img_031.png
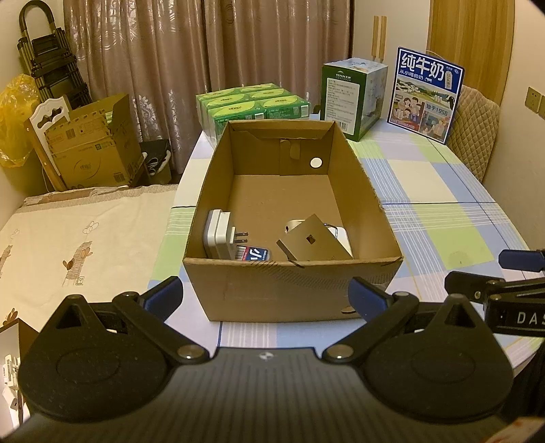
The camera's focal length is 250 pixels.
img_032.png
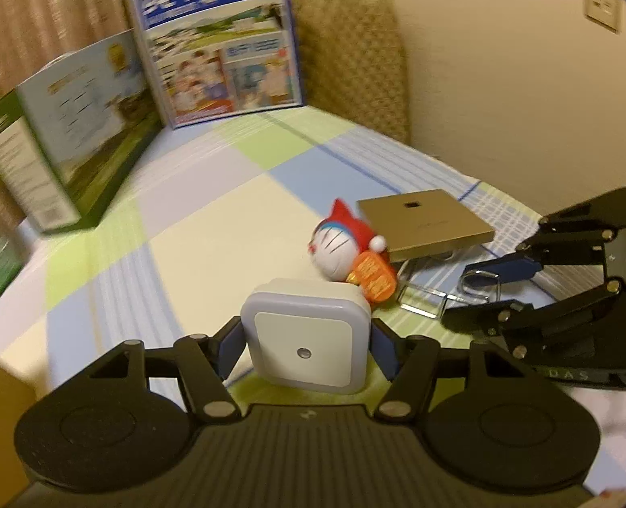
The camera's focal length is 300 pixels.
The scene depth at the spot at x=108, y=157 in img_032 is 12.5 inches.
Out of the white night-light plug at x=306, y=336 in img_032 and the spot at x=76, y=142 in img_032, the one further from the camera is the spot at x=76, y=142 in img_032.
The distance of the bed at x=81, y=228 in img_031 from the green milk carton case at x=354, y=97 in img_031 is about 42.3 inches.
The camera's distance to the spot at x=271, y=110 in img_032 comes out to 17.0 inches.
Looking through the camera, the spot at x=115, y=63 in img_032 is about 11.8 inches away.
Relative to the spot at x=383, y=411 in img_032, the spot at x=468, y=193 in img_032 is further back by 8.2 inches.
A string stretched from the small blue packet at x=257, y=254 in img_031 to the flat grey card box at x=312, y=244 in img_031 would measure 3.1 inches.
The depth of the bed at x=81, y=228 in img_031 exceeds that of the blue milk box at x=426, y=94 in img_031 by 8.0 inches.
